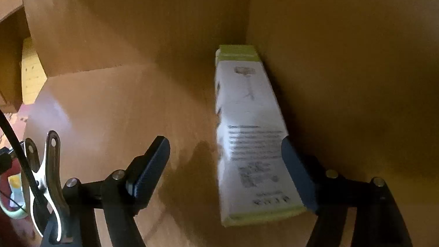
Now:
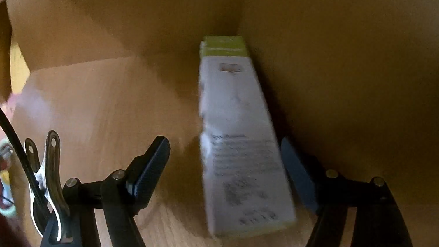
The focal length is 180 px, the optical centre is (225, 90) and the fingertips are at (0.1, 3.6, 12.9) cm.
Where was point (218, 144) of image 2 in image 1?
[233, 132]
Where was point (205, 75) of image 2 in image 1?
[221, 76]
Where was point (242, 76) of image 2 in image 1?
[255, 78]
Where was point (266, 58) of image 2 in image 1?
[275, 61]
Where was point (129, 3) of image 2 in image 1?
[144, 12]
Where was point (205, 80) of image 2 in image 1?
[221, 80]
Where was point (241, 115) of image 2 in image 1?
[255, 109]
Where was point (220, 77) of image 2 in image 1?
[235, 77]
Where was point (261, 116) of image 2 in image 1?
[272, 111]
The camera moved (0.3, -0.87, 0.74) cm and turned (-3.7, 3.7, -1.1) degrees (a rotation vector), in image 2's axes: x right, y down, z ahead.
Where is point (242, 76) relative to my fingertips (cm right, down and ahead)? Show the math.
Match in image 1: (255, 78)
Lens distortion: small
Without the rotation = (255, 78) rotated by (3.7, -3.7, 1.1) degrees = (244, 67)
Disparity in y = 67 - 76 = -9 px, too small to triangulate
Depth ~ 18.2 cm
Right of the camera = (x - centre x) * depth / focal length = (242 - 225) * 18.2 / 180 = 1.7 cm
Down from the camera = (y - centre y) * depth / focal length = (76 - 90) * 18.2 / 180 = -1.4 cm
From the fingertips = (right, down, depth) - fingertips = (1.7, -1.4, 18.2) - (0.1, 3.6, 12.9) = (1.6, -5.0, 5.3) cm
Between the fingers? no
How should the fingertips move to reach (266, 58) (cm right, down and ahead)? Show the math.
Match in image 1: (275, 61)
Lens distortion: small
Without the rotation = (275, 61) rotated by (3.7, -3.7, 1.1) degrees = (264, 50)
Disparity in y = 50 - 58 = -8 px, too small to triangulate
Depth ~ 19.9 cm
Right of the camera ~ 4.7 cm
Down from the camera ~ -3.6 cm
From the fingertips = (right, down, depth) - fingertips = (4.7, -3.6, 19.9) - (0.1, 3.6, 12.9) = (4.6, -7.2, 7.0) cm
Between the fingers? no
